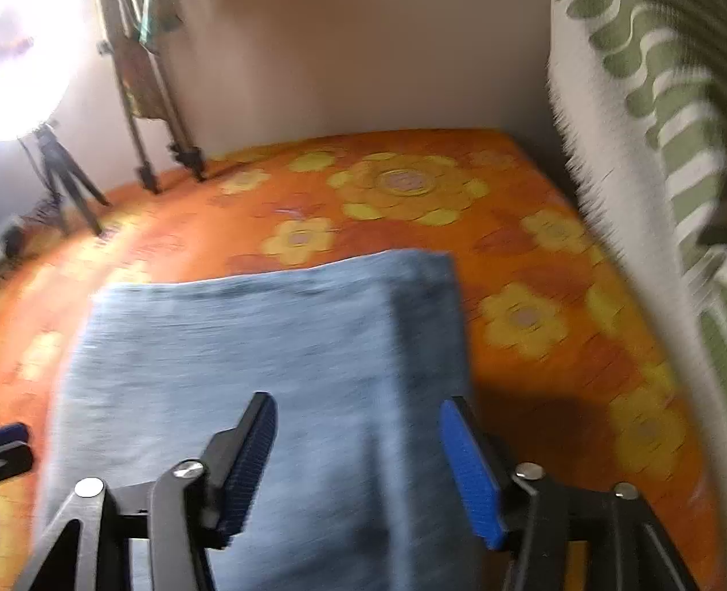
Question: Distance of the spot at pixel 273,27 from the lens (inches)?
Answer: 14.9 in

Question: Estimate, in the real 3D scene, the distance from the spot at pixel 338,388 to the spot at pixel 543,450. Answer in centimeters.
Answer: 12.8 cm

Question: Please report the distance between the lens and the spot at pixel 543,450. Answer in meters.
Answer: 0.173 m

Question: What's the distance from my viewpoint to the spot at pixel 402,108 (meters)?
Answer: 0.479 m

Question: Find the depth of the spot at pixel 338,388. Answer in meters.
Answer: 0.151 m

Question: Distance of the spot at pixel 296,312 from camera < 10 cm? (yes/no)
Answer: No

